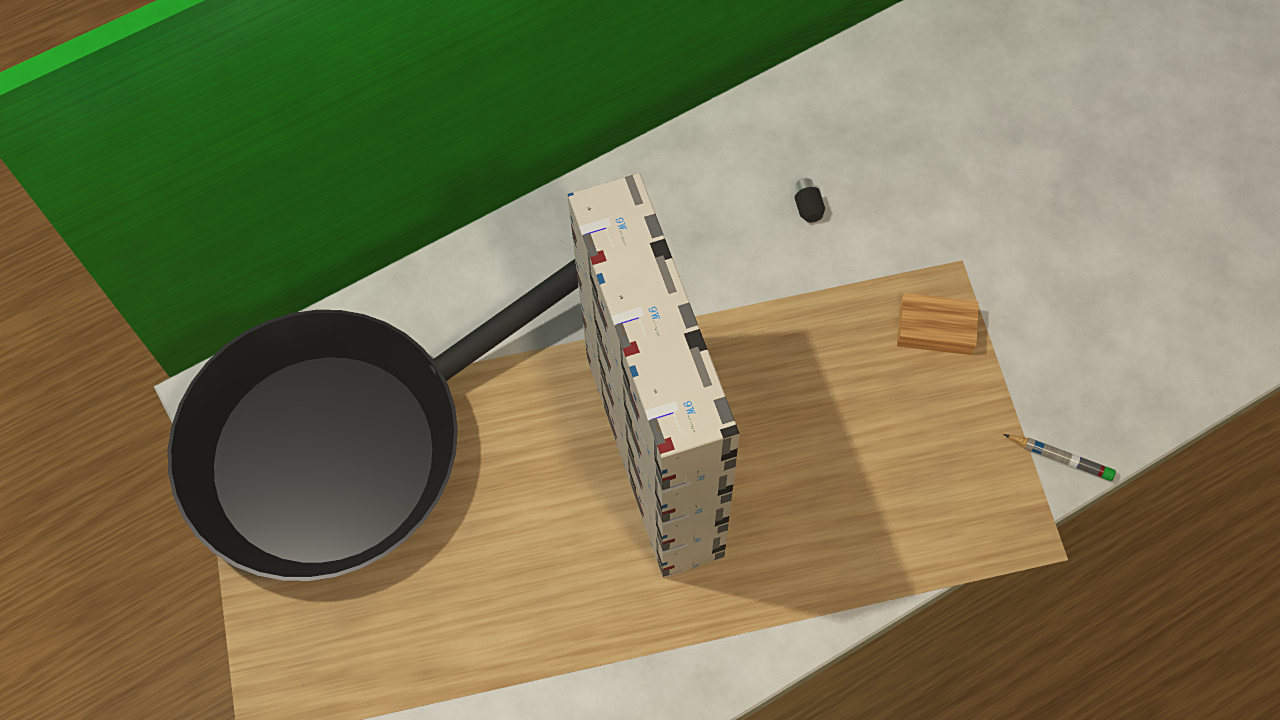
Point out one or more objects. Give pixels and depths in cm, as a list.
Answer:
- pan (325, 437): 127.7 cm
- pen (1064, 457): 125.2 cm

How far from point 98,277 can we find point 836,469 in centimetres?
71.3

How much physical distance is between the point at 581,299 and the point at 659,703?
1.074ft

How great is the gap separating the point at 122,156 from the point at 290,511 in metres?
0.34

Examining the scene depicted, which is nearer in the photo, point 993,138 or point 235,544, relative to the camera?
point 235,544

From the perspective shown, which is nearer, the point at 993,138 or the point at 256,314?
the point at 993,138

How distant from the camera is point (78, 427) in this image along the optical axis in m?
2.19

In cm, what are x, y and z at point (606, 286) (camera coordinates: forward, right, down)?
(101.5, -2.3, -5.0)

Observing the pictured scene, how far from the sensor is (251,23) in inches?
48.60

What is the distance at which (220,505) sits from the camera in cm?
125.3

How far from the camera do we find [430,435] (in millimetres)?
1276

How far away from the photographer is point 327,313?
1.28 meters

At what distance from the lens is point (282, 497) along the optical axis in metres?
1.26

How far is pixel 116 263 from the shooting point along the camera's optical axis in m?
1.40

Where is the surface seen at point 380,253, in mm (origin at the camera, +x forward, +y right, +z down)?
(1640, -286, -117)

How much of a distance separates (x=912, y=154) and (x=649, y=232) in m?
0.45

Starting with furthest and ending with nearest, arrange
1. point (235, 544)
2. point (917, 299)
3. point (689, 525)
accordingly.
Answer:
point (917, 299) > point (235, 544) > point (689, 525)

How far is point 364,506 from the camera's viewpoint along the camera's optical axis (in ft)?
4.11
